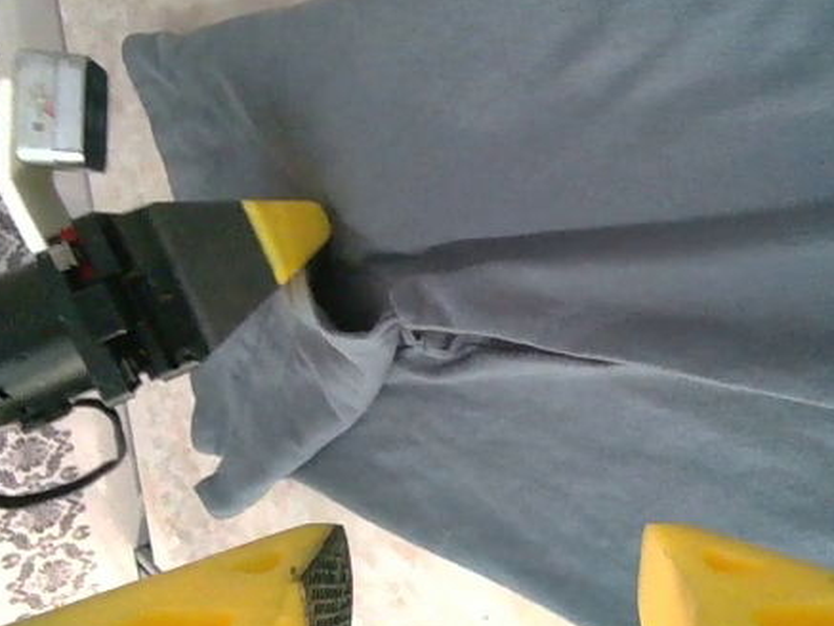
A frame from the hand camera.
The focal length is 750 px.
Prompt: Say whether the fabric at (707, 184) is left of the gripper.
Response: nope

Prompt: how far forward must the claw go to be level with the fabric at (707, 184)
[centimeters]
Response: 12.5

